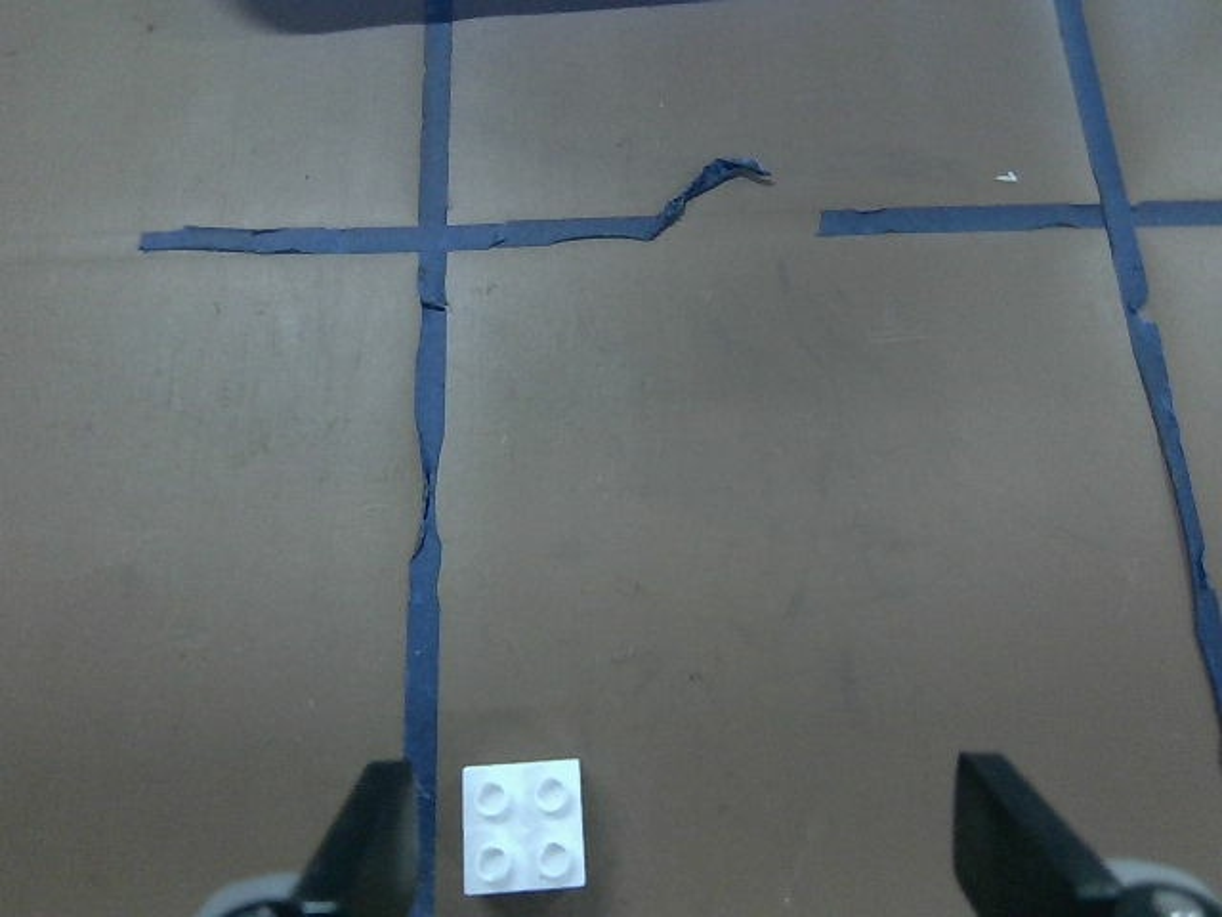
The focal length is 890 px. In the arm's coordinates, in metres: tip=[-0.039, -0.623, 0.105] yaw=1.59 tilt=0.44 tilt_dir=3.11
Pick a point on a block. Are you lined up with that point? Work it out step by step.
Block: at (524, 845)
Spot straight below the gripper: (652, 772)
Gap right in the picture: about -0.035 m
Gap up in the picture: about -0.016 m
Picture right, in the arm's axes = (cos(yaw), sin(yaw)) = (cos(1.59), sin(1.59)) = (-0.019, 1.000)
Picture up, in the arm's axes = (-sin(yaw), cos(yaw)) = (-1.000, -0.019)
Move = gap right * picture right + gap up * picture up = -0.035 * (-0.019, 1.000) + (-0.016) * (-1.000, -0.019) = (0.017, -0.035) m
New position = tip + move = (-0.039, -0.623) + (0.017, -0.035) = (-0.022, -0.658) m
Length of the move = sqrt(0.017^2 + (-0.035)^2) = 0.039 m
Lined up (within 0.02 m)? 0.039 >= 0.02, so no
